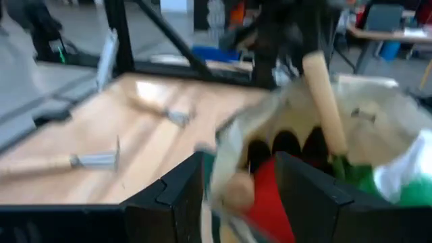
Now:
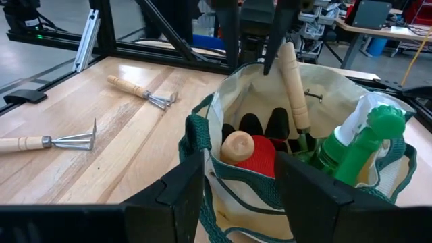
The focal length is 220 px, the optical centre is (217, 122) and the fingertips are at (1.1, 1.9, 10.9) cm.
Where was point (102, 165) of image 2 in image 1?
[126, 183]
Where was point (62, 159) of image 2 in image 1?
[88, 178]
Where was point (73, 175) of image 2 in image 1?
[99, 194]
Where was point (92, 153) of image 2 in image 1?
[117, 171]
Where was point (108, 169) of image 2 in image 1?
[132, 188]
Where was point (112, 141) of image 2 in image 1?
[134, 159]
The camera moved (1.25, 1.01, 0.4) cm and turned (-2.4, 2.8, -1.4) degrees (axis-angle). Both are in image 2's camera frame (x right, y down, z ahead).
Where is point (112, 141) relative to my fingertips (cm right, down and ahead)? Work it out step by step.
Same point in image 1: (134, 159)
Lens distortion: small
With the camera's turn undone = (134, 159) rotated by (2.4, -2.8, 1.4) degrees = (121, 148)
Disparity in x = 121 - 112 = 9 px, too small to triangulate
Depth by eye: about 30.6 cm
Right of the camera: about -14.8 cm
Down from the camera: about 2.6 cm
From the fingertips = (right, down, depth) - fingertips = (-14.8, 2.6, 30.6) - (1.1, 1.9, 10.9) = (-15.9, 0.7, 19.7) cm
Would the fingertips close on that exact spot? no
